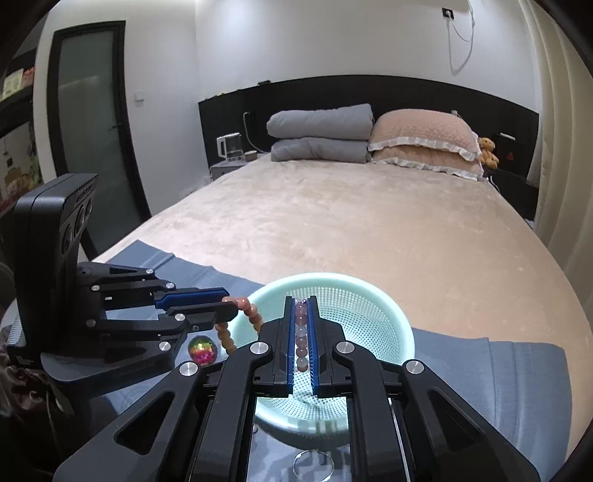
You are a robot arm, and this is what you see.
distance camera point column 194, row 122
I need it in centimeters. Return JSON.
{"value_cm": 179.6}
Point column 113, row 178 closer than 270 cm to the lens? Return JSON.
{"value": true}
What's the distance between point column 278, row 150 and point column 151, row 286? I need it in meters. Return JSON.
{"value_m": 1.292}
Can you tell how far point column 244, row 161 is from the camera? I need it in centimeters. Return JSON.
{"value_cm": 159.7}
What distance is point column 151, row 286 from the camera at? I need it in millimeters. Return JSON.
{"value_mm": 146}
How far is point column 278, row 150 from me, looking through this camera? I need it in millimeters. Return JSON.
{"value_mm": 1286}
